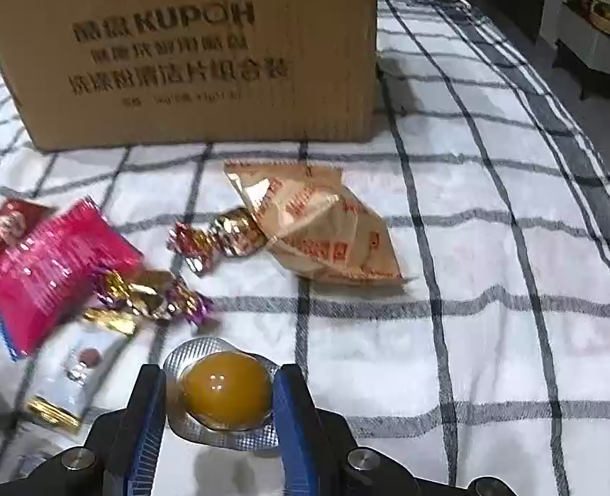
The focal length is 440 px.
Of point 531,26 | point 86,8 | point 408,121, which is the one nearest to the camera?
point 86,8

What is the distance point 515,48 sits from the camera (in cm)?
37.2

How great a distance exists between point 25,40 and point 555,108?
0.379 m

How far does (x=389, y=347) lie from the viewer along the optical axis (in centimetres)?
17.5

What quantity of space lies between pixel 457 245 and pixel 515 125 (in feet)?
0.454

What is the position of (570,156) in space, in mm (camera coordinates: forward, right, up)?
(263, 190, 63)

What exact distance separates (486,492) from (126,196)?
230mm

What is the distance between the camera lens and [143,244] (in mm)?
211

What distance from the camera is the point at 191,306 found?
17.5 cm

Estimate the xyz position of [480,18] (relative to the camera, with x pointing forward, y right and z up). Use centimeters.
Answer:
(43.6, 21.9, 26.5)

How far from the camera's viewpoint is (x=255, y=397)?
0.375ft

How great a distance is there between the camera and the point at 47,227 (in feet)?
0.620

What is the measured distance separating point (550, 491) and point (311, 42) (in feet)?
0.763

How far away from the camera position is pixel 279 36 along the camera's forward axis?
208mm

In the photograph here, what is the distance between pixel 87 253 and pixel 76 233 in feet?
0.049

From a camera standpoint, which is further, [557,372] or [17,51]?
[17,51]

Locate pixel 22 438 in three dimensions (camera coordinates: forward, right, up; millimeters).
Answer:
(139, -112, -80)

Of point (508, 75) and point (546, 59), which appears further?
point (546, 59)

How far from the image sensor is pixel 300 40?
0.690ft

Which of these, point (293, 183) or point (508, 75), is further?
point (508, 75)

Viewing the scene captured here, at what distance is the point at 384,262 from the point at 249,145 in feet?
0.416

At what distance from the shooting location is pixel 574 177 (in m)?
0.248

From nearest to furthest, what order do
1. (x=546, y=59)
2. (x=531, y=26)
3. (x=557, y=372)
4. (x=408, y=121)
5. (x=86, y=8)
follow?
1. (x=557, y=372)
2. (x=86, y=8)
3. (x=408, y=121)
4. (x=546, y=59)
5. (x=531, y=26)
